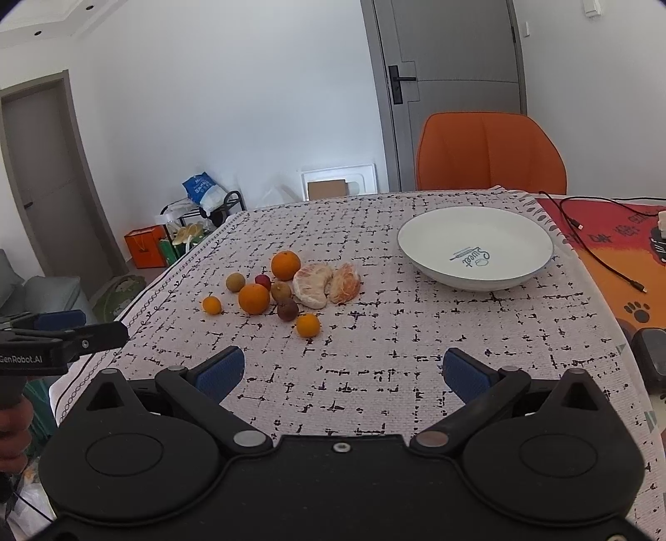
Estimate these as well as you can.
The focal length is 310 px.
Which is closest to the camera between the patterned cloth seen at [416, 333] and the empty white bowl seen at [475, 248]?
The patterned cloth.
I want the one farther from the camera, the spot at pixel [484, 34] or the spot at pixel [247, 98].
The spot at pixel [247, 98].
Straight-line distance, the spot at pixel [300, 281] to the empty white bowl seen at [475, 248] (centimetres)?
24.0 centimeters.
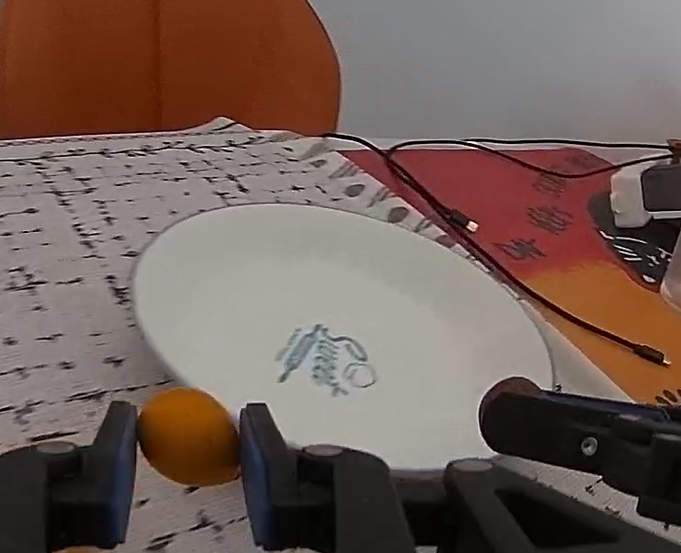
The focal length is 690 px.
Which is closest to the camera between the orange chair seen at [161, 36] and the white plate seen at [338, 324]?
The white plate.
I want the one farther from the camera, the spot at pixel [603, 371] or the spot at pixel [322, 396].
The spot at pixel [603, 371].
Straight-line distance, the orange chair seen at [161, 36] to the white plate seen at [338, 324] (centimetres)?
57.9 centimeters.
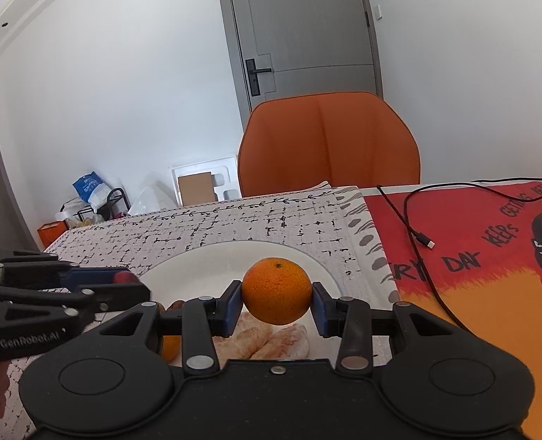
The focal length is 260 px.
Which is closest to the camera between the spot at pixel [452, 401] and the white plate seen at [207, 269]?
The spot at pixel [452, 401].
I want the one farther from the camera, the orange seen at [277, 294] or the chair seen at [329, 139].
The chair.
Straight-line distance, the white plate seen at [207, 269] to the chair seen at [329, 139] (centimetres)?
53.7 centimeters.
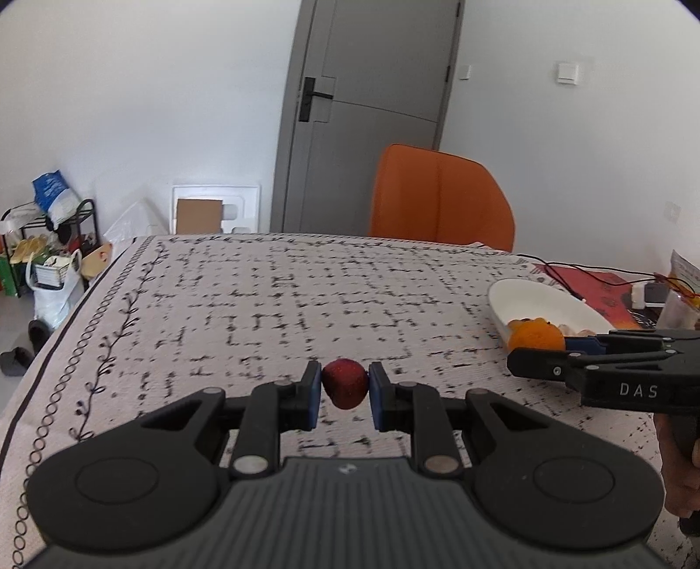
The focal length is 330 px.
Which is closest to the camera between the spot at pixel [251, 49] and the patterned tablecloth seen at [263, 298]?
The patterned tablecloth seen at [263, 298].
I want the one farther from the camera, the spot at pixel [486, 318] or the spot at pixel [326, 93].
The spot at pixel [326, 93].
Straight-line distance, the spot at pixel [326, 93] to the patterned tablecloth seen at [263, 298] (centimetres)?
145.2 centimeters.
